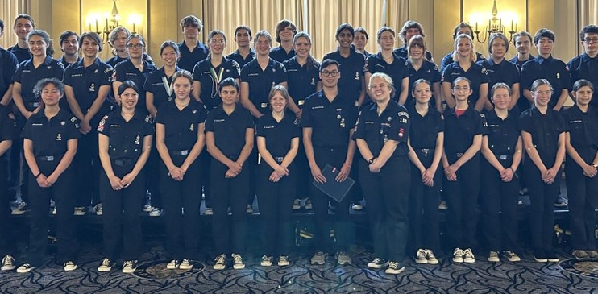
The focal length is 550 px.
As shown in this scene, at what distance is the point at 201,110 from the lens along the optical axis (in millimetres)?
4322

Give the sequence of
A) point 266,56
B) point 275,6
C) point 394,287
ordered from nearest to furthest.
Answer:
point 394,287 < point 266,56 < point 275,6

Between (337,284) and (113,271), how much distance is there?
1.69 metres

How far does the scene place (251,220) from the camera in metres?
4.57

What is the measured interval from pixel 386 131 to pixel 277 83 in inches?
43.6

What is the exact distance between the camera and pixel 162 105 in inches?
169

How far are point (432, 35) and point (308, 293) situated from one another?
16.7 feet

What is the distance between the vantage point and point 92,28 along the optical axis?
7429 mm

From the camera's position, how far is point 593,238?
4.45 meters

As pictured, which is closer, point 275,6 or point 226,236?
point 226,236

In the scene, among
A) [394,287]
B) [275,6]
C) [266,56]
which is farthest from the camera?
[275,6]

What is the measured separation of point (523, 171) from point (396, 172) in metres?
1.13

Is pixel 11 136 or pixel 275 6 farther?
pixel 275 6

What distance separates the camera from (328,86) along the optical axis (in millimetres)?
4272

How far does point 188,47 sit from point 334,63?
1593 millimetres

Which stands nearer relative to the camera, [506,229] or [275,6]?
[506,229]

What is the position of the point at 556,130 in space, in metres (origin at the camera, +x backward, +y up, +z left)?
(-4.30, 0.13, -2.03)

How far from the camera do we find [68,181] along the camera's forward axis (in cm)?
424

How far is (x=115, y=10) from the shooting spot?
24.1 feet

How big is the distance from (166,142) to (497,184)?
2610 mm

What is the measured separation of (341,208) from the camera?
443 cm

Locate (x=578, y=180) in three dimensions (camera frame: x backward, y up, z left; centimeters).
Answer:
(-433, -26, -221)

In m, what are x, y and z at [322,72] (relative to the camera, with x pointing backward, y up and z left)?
(-4.27, 0.58, -0.19)
